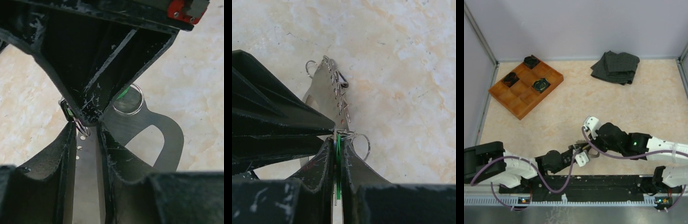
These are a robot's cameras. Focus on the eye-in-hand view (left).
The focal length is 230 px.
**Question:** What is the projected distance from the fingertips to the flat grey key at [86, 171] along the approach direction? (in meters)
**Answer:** Something like 0.022 meters.

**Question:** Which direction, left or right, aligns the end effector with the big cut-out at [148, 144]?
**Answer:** The answer is right.

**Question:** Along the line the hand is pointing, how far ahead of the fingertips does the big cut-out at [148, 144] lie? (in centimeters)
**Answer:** About 3.9 centimeters along the axis.

